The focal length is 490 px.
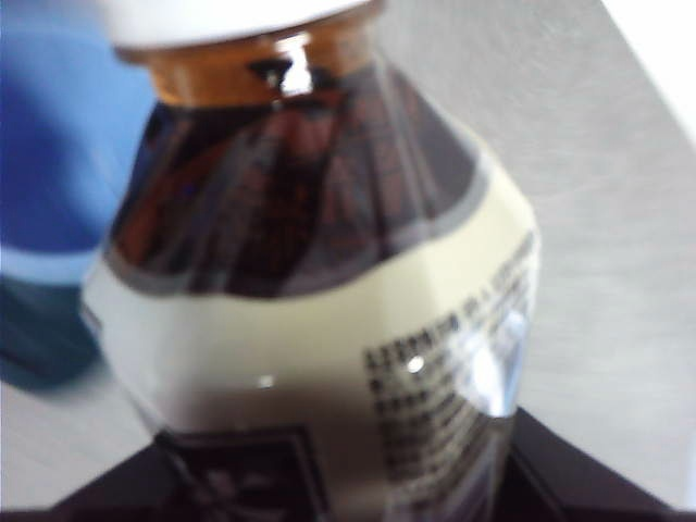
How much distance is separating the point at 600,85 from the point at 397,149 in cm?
37.3

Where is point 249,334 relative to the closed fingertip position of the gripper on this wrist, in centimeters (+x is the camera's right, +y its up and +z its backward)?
(-2.8, 1.1, -0.2)

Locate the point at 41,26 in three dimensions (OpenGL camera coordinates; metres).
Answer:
(-0.103, 0.076, -0.160)

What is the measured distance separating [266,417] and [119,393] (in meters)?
0.200

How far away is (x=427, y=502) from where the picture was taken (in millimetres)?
89

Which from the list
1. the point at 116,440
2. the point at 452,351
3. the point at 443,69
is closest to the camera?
the point at 452,351

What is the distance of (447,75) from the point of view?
0.406 meters

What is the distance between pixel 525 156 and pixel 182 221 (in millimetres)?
369

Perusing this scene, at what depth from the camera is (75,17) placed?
163 millimetres

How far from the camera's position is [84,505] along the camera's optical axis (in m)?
0.068

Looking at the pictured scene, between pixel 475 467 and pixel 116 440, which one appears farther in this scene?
pixel 116 440

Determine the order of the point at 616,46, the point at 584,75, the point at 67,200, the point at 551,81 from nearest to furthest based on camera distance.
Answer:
1. the point at 67,200
2. the point at 551,81
3. the point at 584,75
4. the point at 616,46

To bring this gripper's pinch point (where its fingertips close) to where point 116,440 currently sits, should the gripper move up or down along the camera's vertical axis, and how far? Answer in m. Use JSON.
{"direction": "down", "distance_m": 0.063}

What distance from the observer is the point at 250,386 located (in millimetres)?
103

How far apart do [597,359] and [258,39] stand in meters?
0.421

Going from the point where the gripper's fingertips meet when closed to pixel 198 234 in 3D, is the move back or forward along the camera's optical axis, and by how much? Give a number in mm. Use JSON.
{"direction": "forward", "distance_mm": 22}

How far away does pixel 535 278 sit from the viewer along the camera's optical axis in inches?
17.03

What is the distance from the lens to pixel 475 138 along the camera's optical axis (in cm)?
41.6

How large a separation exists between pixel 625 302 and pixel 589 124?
187 mm

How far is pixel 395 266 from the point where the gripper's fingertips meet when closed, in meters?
0.074

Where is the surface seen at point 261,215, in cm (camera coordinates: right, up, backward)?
(-3.0, 1.4, -15.4)

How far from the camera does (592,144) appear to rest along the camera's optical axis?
507 millimetres

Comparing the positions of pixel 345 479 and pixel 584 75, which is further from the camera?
pixel 584 75

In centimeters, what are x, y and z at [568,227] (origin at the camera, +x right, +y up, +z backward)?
(20.2, 3.0, -47.0)

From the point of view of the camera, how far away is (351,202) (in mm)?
198

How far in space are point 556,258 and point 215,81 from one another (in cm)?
36.3

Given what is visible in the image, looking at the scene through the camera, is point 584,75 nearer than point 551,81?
No
